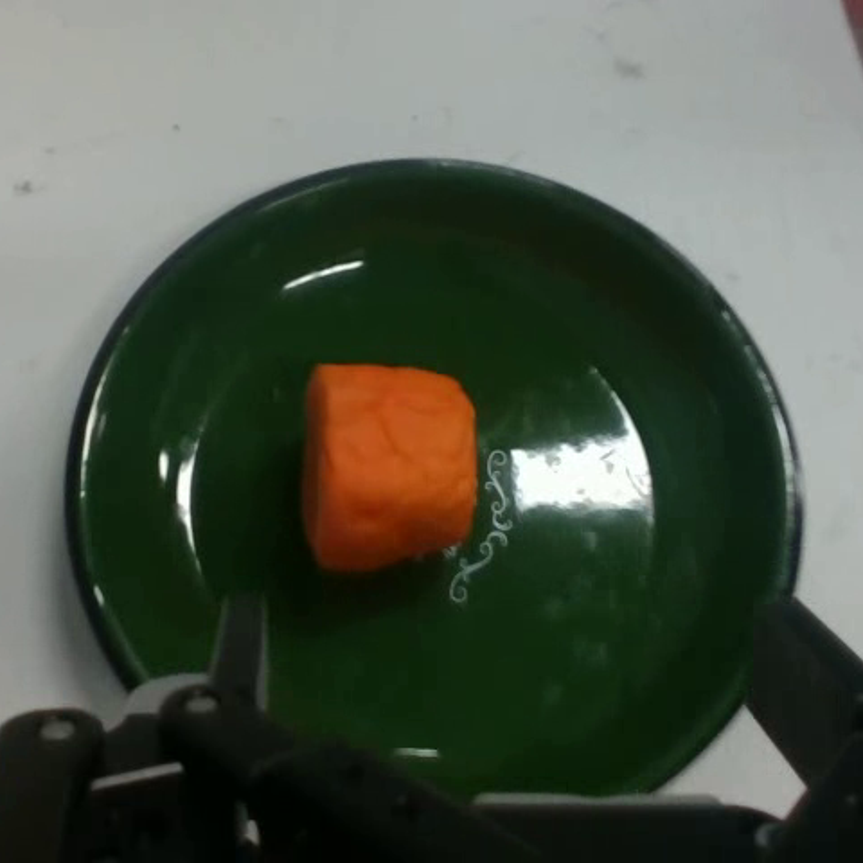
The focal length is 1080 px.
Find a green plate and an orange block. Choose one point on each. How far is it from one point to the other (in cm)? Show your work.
Green plate: pixel (560, 655), depth ≈ 31.9 cm
Orange block: pixel (391, 444), depth ≈ 30.3 cm
Offset in the image plane ≈ 8.0 cm
Depth offset = 31.9 - 30.3 = 1.6 cm
Distance = √(offset in the image plane² + depth offset²) = √(8.0² + 1.6²) = 8.2 cm
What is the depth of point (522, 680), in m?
0.316
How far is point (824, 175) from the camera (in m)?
0.390
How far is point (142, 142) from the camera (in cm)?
39.7
